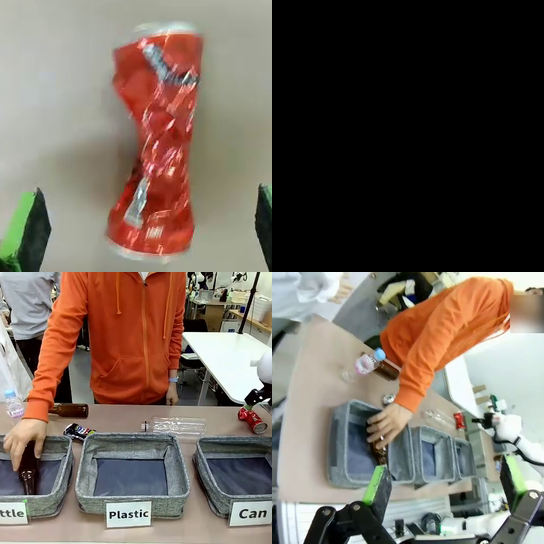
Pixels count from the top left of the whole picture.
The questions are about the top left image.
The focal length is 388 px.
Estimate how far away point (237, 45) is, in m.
0.25
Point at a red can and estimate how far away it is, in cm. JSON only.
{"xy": [159, 142], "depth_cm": 20.0}
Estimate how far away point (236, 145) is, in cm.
25.2
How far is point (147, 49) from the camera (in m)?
0.19
